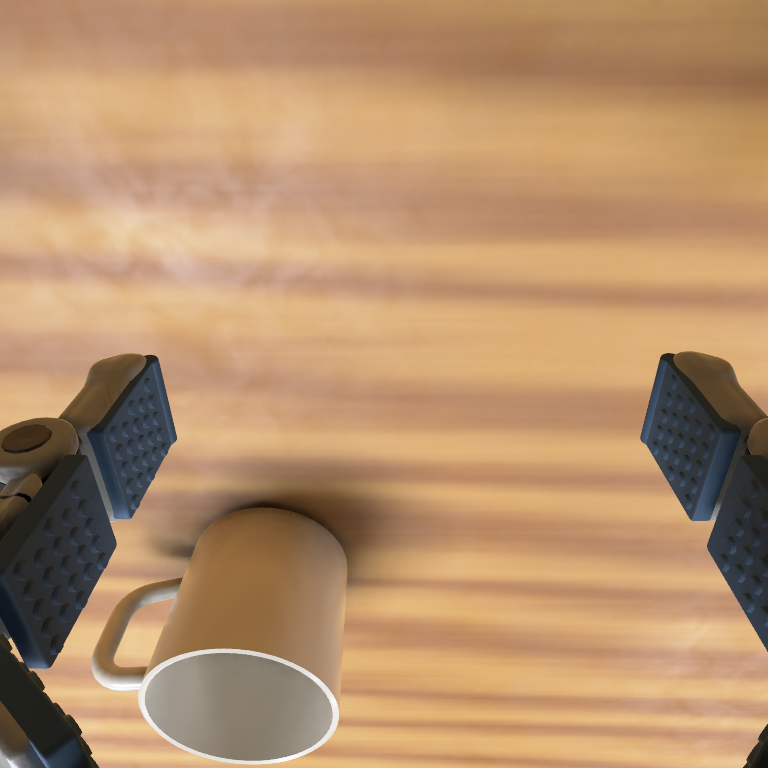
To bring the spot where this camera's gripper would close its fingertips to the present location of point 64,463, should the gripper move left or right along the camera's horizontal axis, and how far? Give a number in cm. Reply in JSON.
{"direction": "left", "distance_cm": 5.8}

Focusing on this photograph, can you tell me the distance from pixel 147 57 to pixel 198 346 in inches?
4.92

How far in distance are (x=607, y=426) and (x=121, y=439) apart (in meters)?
0.27

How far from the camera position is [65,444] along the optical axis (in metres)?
0.11

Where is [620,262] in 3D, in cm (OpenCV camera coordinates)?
(10.5, -5.4, 27.9)

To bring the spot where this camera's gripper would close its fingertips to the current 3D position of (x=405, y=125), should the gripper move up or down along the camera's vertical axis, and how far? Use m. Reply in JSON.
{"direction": "up", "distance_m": 0.105}

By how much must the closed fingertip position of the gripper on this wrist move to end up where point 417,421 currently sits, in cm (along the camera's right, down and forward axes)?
(1.2, 1.7, 18.6)

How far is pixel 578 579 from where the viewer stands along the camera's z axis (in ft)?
1.27

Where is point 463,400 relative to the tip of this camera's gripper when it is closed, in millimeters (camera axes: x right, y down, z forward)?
(35, 6, 179)

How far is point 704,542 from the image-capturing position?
1.209ft

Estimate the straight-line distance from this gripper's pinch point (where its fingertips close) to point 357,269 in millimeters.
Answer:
154

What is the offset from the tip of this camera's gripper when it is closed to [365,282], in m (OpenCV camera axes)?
(-0.013, -0.049, 0.146)

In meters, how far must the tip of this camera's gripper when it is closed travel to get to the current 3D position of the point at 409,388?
0.18

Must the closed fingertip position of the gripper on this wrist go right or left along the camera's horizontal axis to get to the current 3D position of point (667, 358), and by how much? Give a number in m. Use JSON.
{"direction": "right", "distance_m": 0.054}

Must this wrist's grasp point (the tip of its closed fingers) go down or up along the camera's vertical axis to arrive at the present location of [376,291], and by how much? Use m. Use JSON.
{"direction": "up", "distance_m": 0.045}

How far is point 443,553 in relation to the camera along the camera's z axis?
0.38m

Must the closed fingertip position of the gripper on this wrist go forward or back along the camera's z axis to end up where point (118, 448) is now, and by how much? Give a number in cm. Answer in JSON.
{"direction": "back", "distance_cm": 2.4}

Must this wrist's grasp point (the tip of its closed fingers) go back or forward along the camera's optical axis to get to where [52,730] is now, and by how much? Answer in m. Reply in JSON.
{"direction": "back", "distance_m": 0.074}

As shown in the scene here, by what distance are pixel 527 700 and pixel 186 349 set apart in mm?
351

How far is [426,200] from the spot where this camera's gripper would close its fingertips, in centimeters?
15.0
